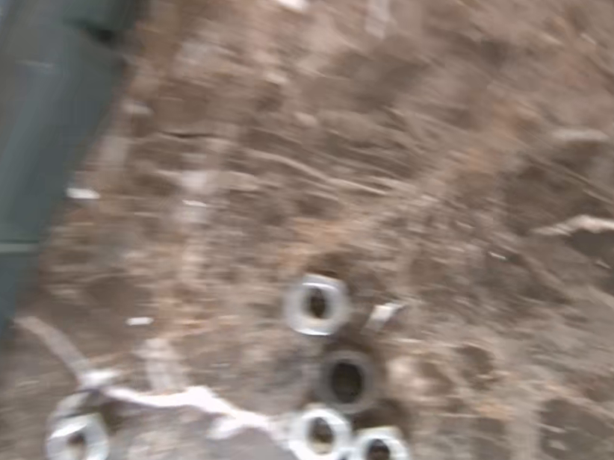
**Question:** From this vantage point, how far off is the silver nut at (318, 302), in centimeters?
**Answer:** 20.2

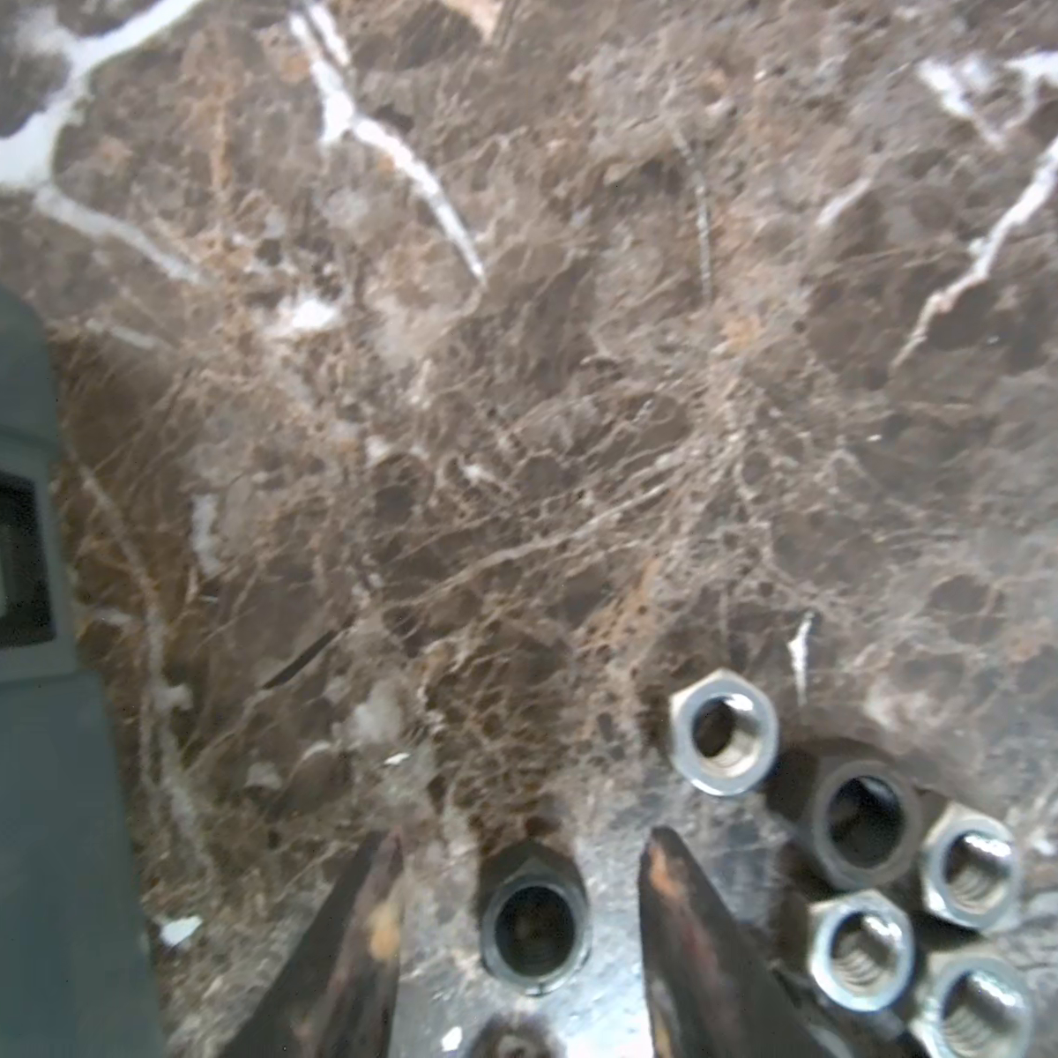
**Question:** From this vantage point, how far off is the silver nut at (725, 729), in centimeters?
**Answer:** 12.6

